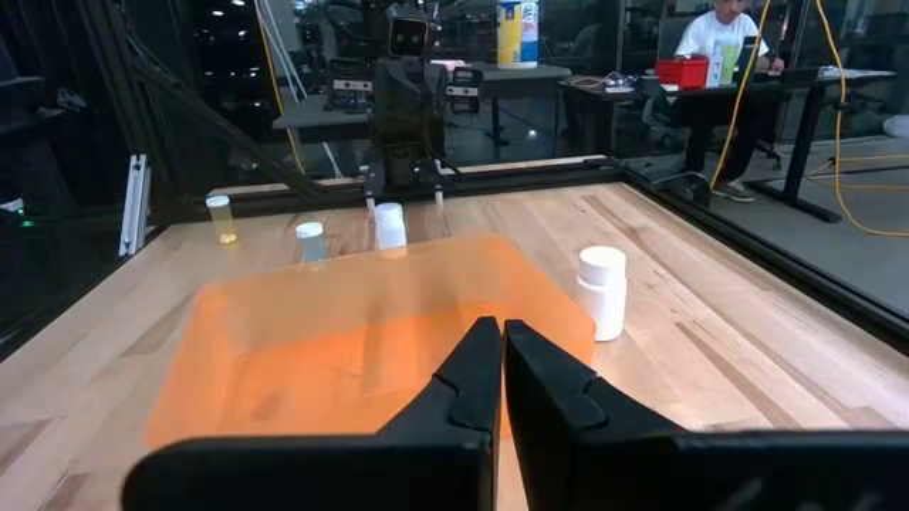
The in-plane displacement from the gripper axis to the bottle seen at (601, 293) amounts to 9.6 cm to the right and 9.6 cm down.
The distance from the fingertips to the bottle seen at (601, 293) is 26.8 cm.
